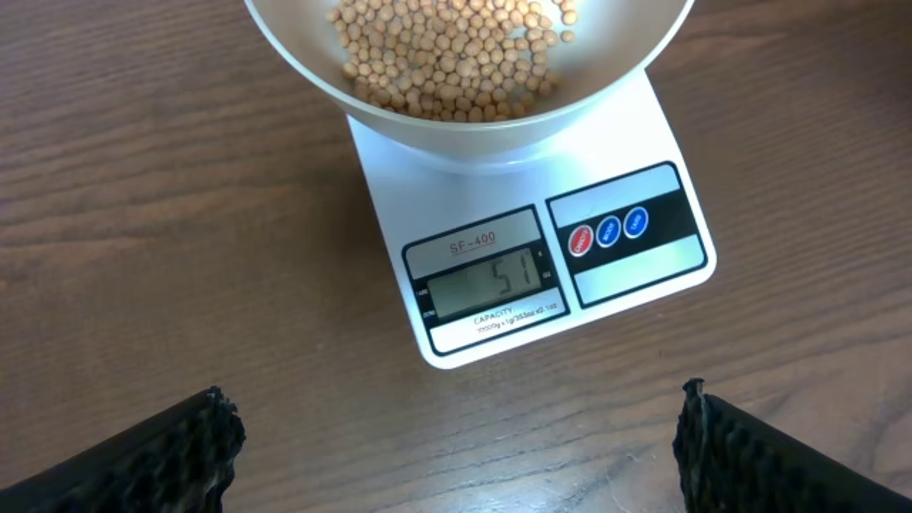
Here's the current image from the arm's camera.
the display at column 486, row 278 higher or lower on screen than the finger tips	higher
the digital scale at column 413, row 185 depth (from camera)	22.4 cm
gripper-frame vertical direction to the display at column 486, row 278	down
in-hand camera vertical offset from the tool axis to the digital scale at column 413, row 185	up: 0.5 cm
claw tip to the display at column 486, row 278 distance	12.7 cm
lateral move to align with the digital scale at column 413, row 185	left: 2.1 cm
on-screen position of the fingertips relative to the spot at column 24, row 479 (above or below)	above
